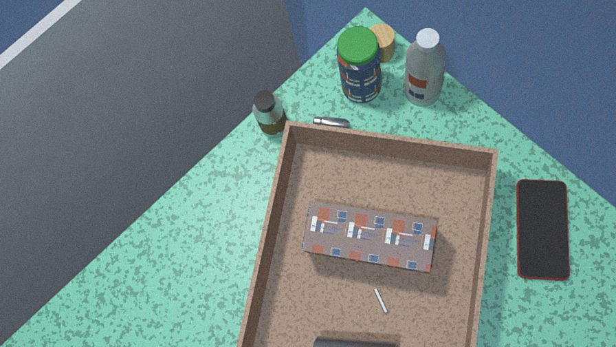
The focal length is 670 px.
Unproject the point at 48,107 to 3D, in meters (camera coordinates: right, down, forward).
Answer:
(-0.436, -0.110, 1.122)

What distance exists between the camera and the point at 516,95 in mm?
1932

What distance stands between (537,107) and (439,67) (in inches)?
43.26

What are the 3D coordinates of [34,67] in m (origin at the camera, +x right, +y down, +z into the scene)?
(-0.424, -0.164, 1.037)

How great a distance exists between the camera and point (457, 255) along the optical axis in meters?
0.945

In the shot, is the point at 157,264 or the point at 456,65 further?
the point at 456,65

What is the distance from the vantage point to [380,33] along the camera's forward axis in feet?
3.349

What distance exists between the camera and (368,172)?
39.41 inches

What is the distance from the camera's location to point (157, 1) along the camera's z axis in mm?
1138

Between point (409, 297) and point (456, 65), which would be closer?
point (409, 297)

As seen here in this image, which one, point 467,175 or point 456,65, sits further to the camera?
point 456,65

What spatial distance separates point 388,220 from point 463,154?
0.147 meters

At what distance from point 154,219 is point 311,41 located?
117.8 centimetres

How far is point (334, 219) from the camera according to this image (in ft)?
2.986

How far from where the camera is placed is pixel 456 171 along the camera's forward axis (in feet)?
3.234

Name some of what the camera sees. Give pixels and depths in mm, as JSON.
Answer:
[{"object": "box", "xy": [370, 236], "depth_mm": 899}, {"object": "phone", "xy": [542, 230], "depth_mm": 938}, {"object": "plug", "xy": [331, 122], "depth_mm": 1016}]

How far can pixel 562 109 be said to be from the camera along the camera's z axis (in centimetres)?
190.2

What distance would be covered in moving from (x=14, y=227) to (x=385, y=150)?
75.5 centimetres
